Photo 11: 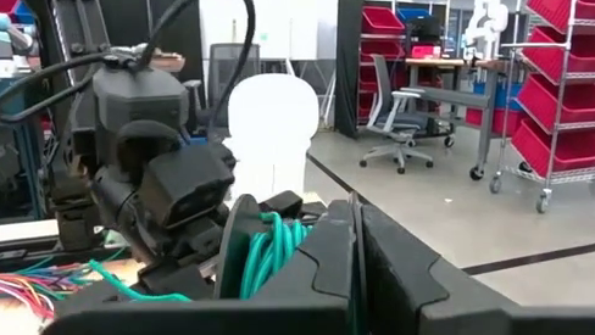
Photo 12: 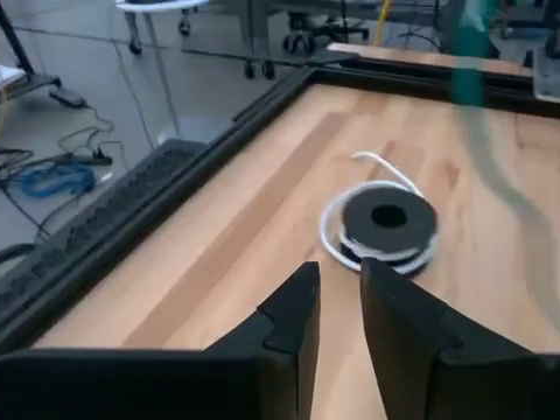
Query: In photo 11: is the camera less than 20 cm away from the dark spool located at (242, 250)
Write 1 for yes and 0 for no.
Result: 1
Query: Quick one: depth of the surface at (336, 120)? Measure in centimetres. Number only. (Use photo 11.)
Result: 483
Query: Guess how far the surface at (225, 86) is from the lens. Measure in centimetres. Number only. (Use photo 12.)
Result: 243
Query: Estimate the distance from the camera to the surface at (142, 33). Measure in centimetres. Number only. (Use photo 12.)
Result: 321
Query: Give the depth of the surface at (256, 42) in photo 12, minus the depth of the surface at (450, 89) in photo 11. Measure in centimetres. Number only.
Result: -115
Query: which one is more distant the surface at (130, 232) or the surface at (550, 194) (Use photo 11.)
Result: surface at (550, 194)
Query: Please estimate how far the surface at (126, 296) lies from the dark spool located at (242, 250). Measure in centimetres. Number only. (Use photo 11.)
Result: 17
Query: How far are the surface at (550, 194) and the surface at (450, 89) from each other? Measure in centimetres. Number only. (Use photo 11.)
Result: 131
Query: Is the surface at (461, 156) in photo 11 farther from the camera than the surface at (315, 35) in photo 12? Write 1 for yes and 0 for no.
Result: 1
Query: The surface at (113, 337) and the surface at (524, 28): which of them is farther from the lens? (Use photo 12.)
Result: surface at (524, 28)
